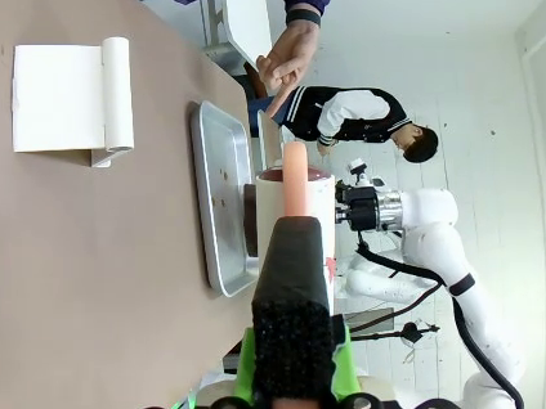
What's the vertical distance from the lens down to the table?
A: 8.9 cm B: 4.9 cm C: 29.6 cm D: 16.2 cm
C: 29.6 cm

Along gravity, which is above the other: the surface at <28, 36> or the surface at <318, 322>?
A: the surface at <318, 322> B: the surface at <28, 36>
A: the surface at <318, 322>

